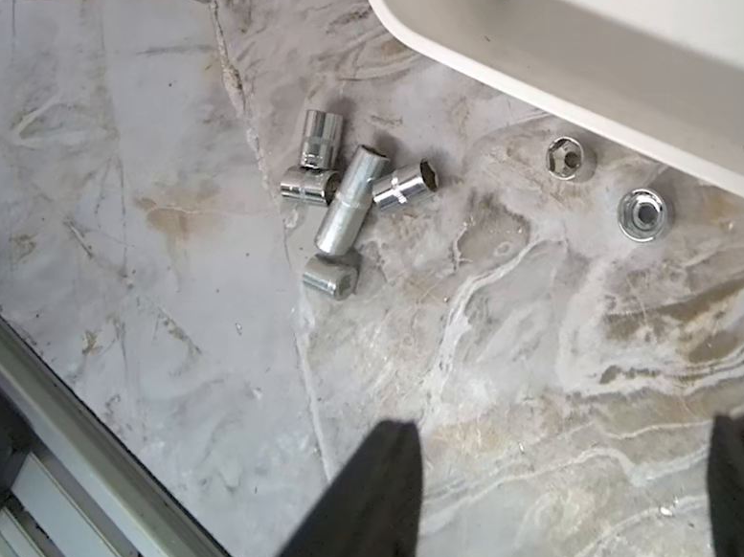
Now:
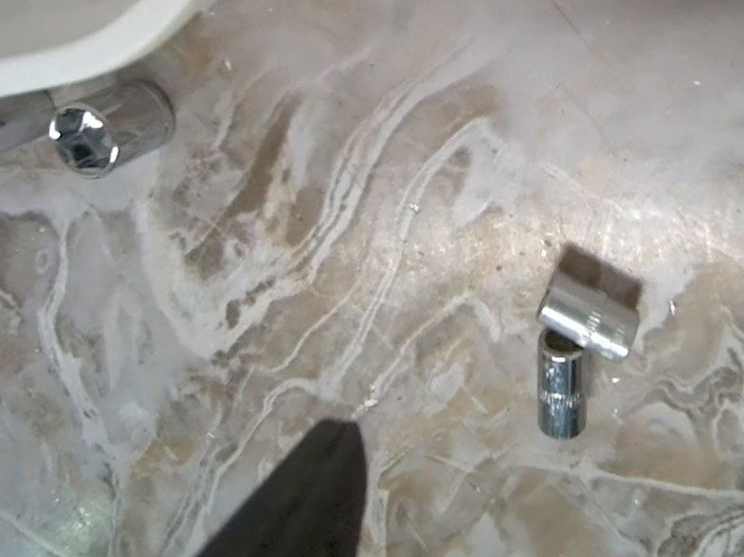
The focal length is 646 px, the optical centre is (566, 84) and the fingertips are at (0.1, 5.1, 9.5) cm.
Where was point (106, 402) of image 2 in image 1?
[463, 368]
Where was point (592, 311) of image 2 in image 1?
out of view
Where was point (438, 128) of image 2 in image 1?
out of view
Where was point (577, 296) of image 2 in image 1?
out of view
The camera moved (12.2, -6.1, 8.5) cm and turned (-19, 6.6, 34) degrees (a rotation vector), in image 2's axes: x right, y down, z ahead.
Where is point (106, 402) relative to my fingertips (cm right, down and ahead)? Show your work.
Match in image 1: (463, 368)
Lens distortion: small
Without the rotation = (463, 368) rotated by (19, -6.6, -34) degrees = (507, 178)
Disparity in x = 507 - 106 = 401 px
Pixels from centre = 507 - 566 = -59 px
Depth = (focal length × move right - pixels from centre × move ahead) / disparity = (646 × 12.2 - (-59) × 8.5) / 401 = (7881.2 - (-501.5)) / 401 = 8382.7 / 401 = 20.9 cm
Right of the camera ≈ -14.9 cm
Down from the camera ≈ 9.6 cm
From the fingertips = (right, down, depth) - fingertips = (-14.9, 9.6, 20.9) - (0.1, 5.1, 9.5) = (-15.0, 4.5, 11.4) cm
Between the fingers? no
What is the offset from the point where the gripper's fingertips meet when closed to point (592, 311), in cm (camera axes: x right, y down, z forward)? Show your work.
Match in image 1: out of view, so can't triangulate
Depth ≈ 16.4 cm
Right of the camera ≈ 0.7 cm
Down from the camera ≈ 5.4 cm
From the fingertips = (right, down, depth) - fingertips = (0.7, 5.4, 16.4) - (0.1, 5.1, 9.5) = (0.6, 0.3, 6.9) cm
Between the fingers? no
